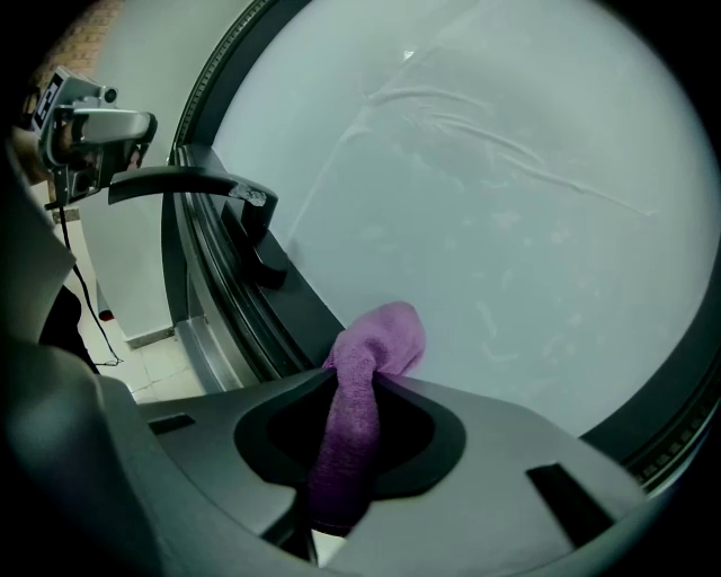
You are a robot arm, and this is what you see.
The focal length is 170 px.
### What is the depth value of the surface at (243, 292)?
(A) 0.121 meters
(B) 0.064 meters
(A) 0.121 meters

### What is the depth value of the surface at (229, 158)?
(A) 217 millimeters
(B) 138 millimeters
(A) 217 millimeters

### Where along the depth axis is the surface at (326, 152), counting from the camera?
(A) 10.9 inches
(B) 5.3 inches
(B) 5.3 inches

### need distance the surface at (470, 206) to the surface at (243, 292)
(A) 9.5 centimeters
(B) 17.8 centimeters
(B) 17.8 centimeters

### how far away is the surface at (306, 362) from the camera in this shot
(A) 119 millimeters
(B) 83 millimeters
(A) 119 millimeters

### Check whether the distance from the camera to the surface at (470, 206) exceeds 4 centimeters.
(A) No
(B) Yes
(B) Yes

